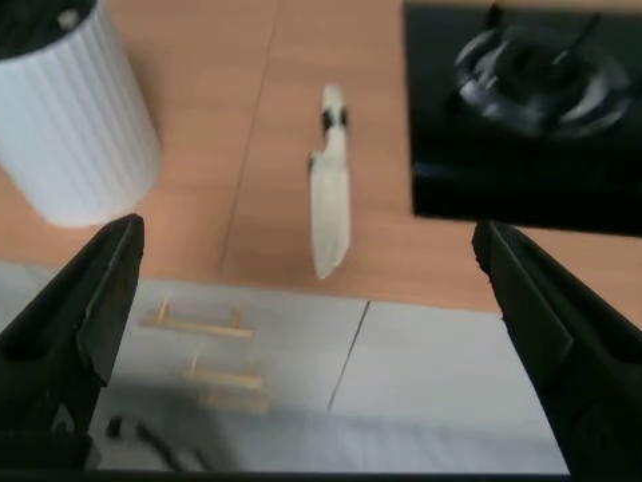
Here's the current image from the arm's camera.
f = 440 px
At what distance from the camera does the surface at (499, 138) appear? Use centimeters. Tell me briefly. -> 55.2 cm or so.
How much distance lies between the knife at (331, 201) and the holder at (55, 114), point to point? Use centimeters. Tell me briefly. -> 27.3 cm or so.
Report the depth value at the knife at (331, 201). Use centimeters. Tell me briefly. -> The knife at (331, 201) sits about 47.6 cm away.
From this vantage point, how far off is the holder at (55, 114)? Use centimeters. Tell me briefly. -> The depth is 32.4 cm.
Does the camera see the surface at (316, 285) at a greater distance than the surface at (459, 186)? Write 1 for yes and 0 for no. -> 0
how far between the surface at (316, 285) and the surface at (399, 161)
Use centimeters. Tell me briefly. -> It comes to 18.9 cm.
